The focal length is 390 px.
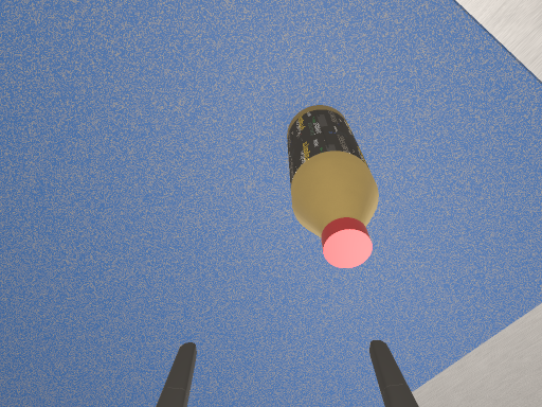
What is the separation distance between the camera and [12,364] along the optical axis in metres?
0.597

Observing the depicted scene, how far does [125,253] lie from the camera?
487 millimetres

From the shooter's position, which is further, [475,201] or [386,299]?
[386,299]

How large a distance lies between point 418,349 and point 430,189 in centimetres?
26.7

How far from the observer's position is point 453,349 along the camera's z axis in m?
0.573

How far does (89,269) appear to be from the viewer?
0.501m

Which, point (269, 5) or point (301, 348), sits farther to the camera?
point (301, 348)

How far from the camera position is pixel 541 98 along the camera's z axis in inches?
15.17

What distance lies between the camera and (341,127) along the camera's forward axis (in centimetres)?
34.3

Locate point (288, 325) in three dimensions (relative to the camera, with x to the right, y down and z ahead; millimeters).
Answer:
(24, 171, 550)

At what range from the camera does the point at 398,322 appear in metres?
0.546

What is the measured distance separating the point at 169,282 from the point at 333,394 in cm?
33.0

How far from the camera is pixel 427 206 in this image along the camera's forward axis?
0.449m

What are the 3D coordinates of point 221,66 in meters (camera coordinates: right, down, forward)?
(-0.046, -0.129, 0.372)

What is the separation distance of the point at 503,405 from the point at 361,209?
6.280 feet

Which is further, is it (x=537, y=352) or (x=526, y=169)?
(x=537, y=352)

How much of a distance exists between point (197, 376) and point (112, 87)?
1.457 ft
